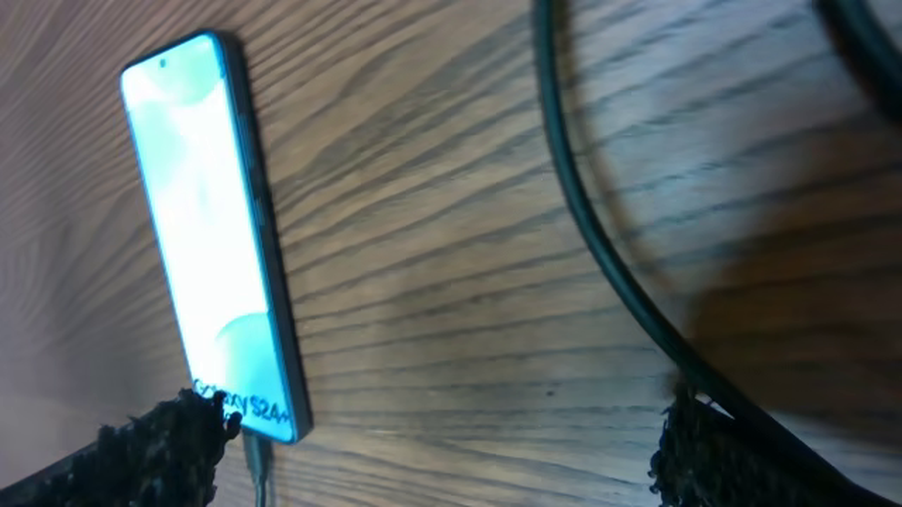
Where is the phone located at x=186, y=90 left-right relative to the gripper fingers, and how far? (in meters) left by 0.098 m
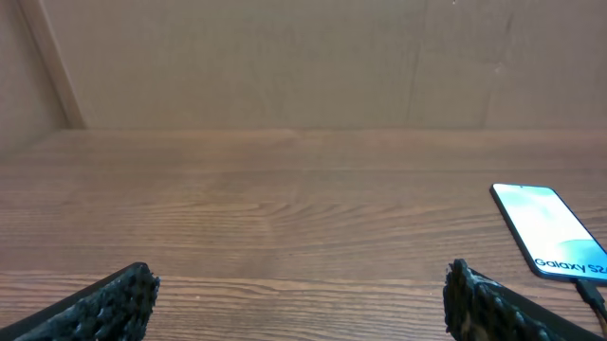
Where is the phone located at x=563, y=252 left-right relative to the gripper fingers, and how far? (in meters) right by 0.266 m
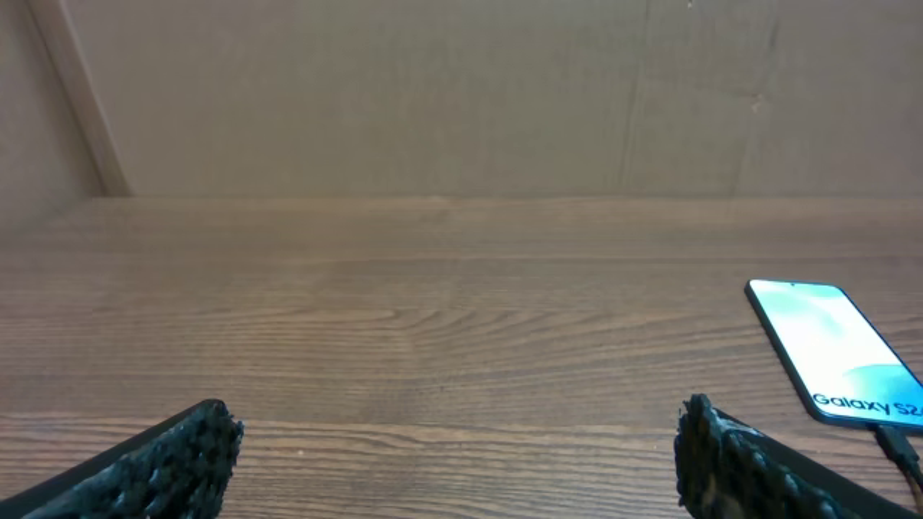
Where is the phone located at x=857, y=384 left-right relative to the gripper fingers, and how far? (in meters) right by 0.266 m
